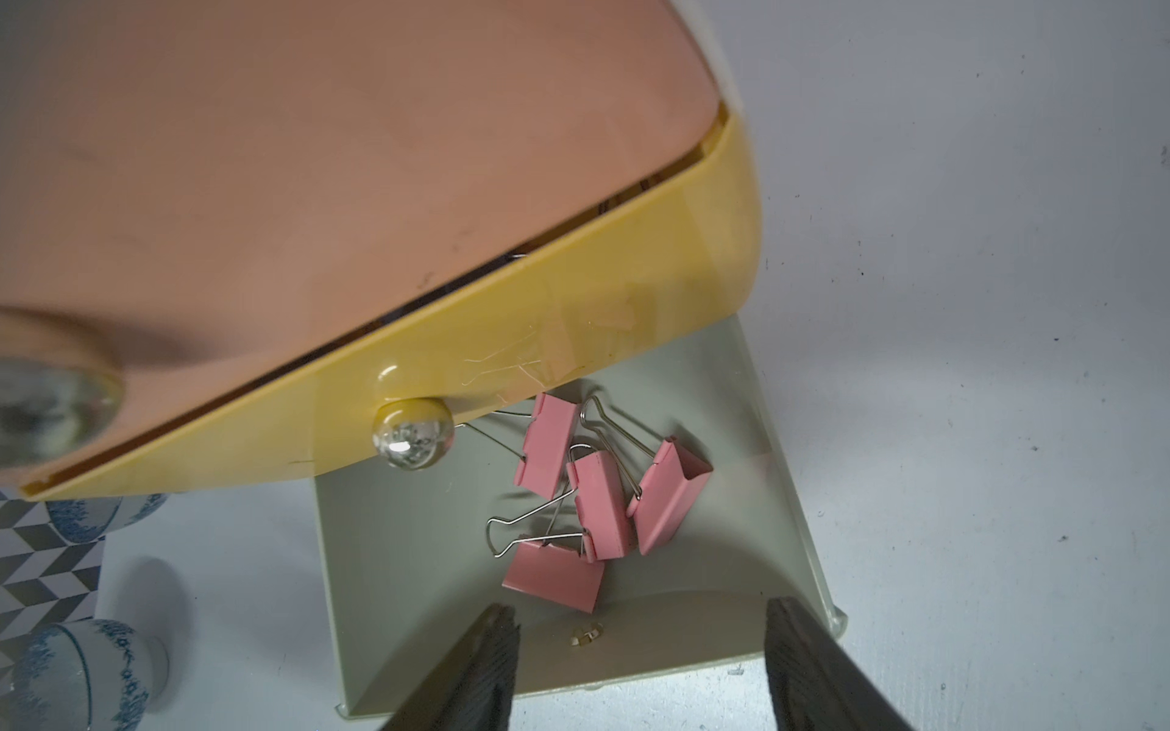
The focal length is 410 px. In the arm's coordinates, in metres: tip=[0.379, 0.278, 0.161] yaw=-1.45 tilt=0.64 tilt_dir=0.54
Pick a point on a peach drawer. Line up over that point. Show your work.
Peach drawer: pixel (315, 158)
Spot straight below the gripper: (684, 510)
Offset right in the picture ≈ -0.021 m
Offset up in the picture ≈ 0.068 m
Picture right, in the arm's axes = (cos(yaw), sin(yaw)) = (cos(-1.45), sin(-1.45)) = (0.121, -0.993)
Picture up, in the arm's axes = (-sin(yaw), cos(yaw)) = (0.993, 0.121)
Move = offset right · picture right + offset up · picture up = -0.021 · (0.121, -0.993) + 0.068 · (0.993, 0.121) = (0.065, 0.029) m
Goal = tip + move = (0.379, 0.278) + (0.065, 0.029) = (0.444, 0.307) m
Length of the move = √(0.065² + 0.029²) = 0.071 m
Already lined up (within 0.02 m)? 0.071 ≥ 0.02, so no
